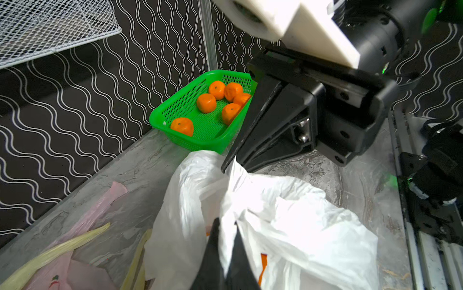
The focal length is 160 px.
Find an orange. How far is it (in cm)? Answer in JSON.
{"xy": [182, 124], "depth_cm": 51.3}
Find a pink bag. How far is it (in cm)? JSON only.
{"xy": [50, 277], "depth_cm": 30.5}
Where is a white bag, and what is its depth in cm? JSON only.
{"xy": [316, 242], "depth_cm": 10.1}
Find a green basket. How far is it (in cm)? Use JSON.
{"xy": [214, 131], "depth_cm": 55.9}
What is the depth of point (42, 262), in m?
0.284
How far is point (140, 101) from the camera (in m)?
0.576
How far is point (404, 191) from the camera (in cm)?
36.5
